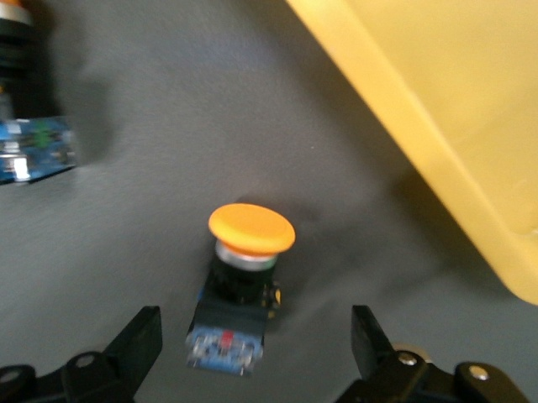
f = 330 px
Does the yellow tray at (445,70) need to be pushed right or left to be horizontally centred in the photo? left
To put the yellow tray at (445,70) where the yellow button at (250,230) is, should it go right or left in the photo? left
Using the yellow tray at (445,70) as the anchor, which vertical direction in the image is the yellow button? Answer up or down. down
